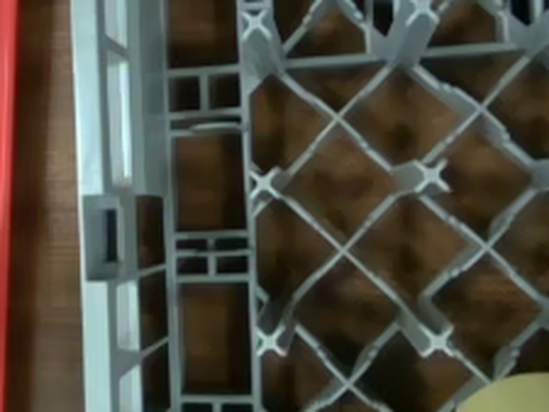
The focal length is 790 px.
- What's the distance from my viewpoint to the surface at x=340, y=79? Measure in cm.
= 34.9
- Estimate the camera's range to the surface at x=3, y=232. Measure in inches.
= 13.7
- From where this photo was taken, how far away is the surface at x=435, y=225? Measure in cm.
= 34.9
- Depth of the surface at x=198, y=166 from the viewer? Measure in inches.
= 14.0
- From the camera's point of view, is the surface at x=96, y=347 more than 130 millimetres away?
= yes
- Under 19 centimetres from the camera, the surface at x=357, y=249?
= no
